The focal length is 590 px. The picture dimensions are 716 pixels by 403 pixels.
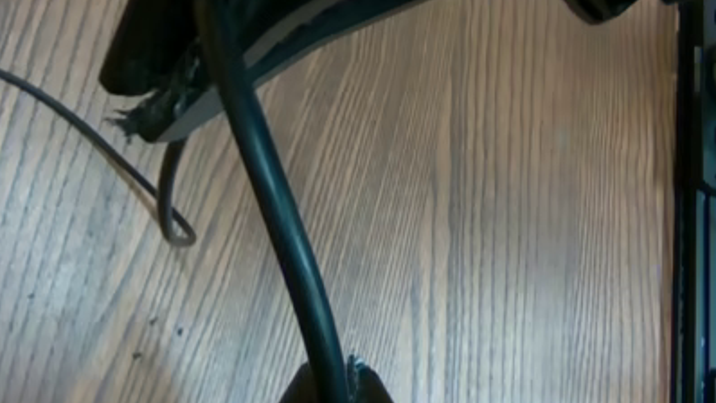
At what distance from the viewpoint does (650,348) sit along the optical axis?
0.410 metres

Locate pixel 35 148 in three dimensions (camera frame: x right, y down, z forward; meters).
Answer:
(-0.166, -0.027, 0.294)

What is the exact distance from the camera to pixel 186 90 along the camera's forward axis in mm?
96

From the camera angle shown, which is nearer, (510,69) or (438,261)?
(438,261)

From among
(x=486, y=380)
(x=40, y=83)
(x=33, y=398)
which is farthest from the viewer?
(x=486, y=380)

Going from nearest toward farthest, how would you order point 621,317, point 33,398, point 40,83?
point 33,398
point 40,83
point 621,317

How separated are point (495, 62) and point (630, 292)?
0.618 ft

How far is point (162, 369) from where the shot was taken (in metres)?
0.292

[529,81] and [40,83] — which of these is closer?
[40,83]

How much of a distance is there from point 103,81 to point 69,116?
23.5cm

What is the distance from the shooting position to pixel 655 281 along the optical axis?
426mm

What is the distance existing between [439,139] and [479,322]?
0.120m

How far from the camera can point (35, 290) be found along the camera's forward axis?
27.9 cm

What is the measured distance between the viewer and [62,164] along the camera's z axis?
29.7 centimetres

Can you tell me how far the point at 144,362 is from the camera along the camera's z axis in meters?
0.290

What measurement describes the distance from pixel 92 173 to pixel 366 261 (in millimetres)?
158

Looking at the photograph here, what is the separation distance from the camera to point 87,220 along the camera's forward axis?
295mm

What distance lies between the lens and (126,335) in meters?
0.290

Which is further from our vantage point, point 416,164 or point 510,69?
point 510,69

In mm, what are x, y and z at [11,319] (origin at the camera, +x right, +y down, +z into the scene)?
(-164, 56, 273)

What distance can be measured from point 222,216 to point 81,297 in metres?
0.081

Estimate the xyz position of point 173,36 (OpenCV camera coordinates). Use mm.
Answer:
(-29, -25, 89)

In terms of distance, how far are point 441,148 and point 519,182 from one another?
6.2cm
